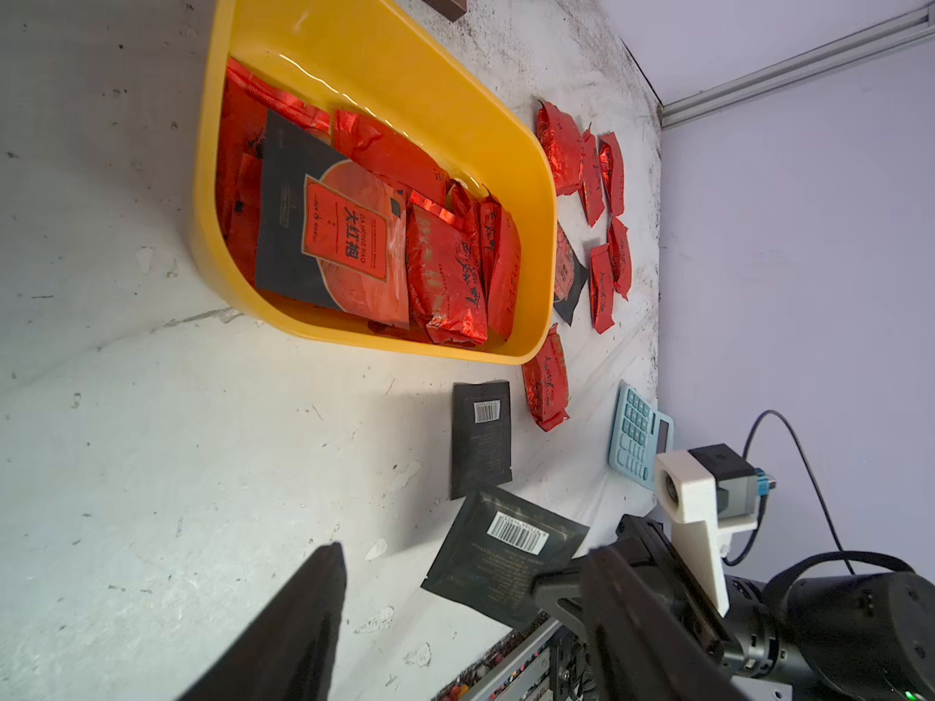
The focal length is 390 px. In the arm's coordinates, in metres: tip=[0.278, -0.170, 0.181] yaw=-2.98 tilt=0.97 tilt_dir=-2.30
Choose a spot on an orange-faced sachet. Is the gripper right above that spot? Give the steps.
Orange-faced sachet: at (337, 242)
Going straight down, the gripper lands at: (231, 467)
Offset right in the picture ≈ 0.024 m
Offset up in the picture ≈ 0.104 m
Picture right, in the arm's axes = (cos(yaw), sin(yaw)) = (cos(-2.98), sin(-2.98)) = (-0.987, -0.161)
Picture up, in the arm's axes = (-sin(yaw), cos(yaw)) = (0.161, -0.987)
Move = offset right × picture right + offset up × picture up = 0.024 × (-0.987, -0.161) + 0.104 × (0.161, -0.987) = (-0.007, -0.107) m
New position = tip + move = (0.278, -0.170) + (-0.007, -0.107) = (0.271, -0.277) m
Distance to move = √((-0.007)² + (-0.107)²) = 0.107 m
Lined up (within 0.02 m)? 0.107 ≥ 0.02, so no
